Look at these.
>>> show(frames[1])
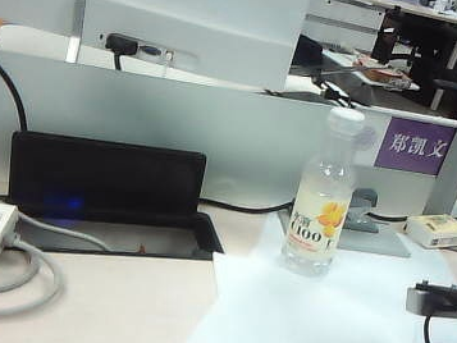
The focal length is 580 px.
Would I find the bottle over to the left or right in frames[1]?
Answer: right
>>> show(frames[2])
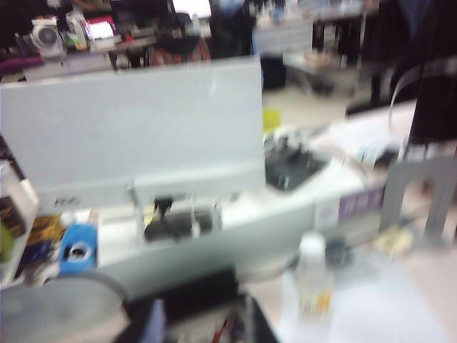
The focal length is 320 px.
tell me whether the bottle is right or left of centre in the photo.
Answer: right
